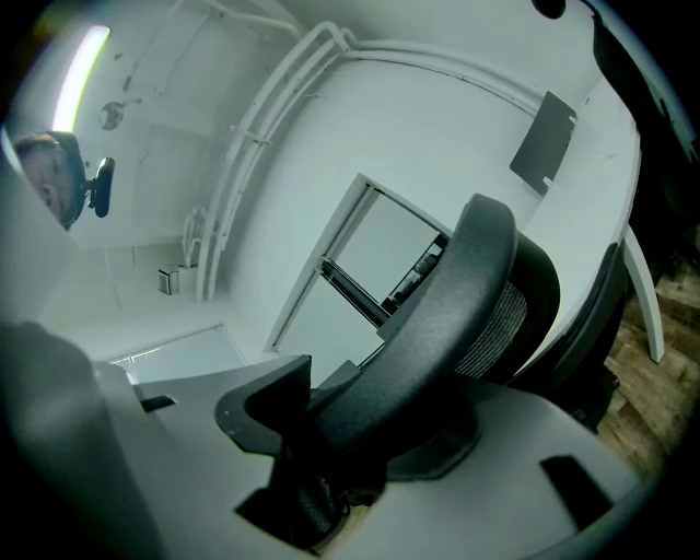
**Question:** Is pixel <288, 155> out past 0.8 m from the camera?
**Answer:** Yep.

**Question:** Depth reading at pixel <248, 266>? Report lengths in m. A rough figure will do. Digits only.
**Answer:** 1.7

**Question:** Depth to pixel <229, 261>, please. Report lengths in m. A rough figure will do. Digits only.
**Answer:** 2.0

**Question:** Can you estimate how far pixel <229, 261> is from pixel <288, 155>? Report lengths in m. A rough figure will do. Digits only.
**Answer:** 1.6

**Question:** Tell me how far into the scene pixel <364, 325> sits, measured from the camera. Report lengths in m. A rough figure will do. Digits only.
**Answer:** 1.3

